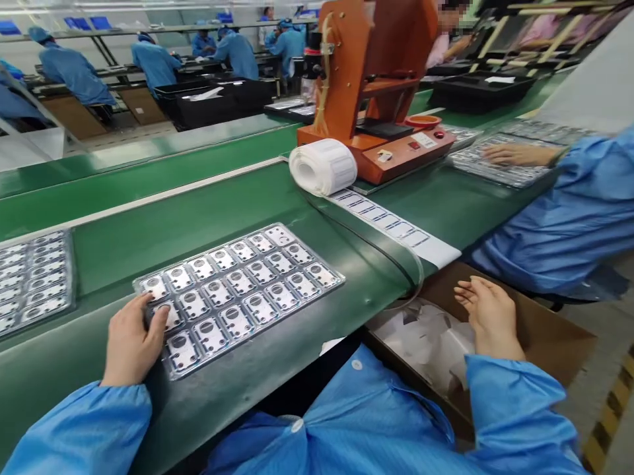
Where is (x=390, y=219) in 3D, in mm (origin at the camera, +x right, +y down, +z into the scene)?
(176, -59, 531)

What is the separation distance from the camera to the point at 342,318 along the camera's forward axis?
35.4 centimetres

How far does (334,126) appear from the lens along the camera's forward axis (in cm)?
58.0

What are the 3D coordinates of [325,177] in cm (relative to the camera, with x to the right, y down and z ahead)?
(1.9, -19.0, 51.3)

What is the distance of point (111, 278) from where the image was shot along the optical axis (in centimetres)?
39.6

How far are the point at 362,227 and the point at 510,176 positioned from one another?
1.561ft

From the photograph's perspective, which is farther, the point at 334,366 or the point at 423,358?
the point at 423,358

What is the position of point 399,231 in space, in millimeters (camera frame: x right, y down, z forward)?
(186, -20, 504)

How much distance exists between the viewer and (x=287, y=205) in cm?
55.9

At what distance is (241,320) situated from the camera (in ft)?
1.076

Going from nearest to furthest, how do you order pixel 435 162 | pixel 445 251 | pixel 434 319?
pixel 445 251
pixel 435 162
pixel 434 319

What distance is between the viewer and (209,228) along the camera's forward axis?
493 millimetres

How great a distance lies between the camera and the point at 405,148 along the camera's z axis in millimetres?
590

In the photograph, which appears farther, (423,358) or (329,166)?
(423,358)

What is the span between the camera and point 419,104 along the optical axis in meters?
1.263

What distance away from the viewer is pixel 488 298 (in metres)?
0.381

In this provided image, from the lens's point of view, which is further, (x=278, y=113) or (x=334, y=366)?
(x=278, y=113)

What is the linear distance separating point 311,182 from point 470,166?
0.486 meters

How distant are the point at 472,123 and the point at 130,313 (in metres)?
1.799

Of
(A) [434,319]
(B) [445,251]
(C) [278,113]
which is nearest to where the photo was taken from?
(B) [445,251]

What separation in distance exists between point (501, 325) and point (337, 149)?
0.526m

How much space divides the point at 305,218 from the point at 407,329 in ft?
2.107

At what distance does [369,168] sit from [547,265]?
0.653 metres
